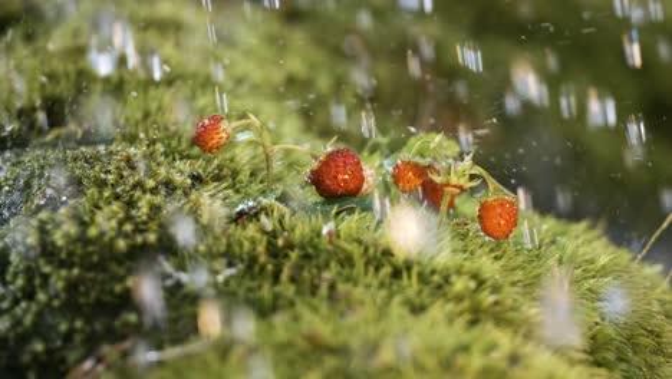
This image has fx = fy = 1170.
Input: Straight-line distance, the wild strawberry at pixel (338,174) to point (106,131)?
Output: ~8.2 cm
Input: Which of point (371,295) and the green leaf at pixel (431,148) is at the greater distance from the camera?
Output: the green leaf at pixel (431,148)
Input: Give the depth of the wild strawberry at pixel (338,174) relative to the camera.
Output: ~28.1 cm
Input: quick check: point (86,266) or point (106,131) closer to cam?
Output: point (86,266)
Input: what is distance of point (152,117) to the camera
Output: ~33.6 cm
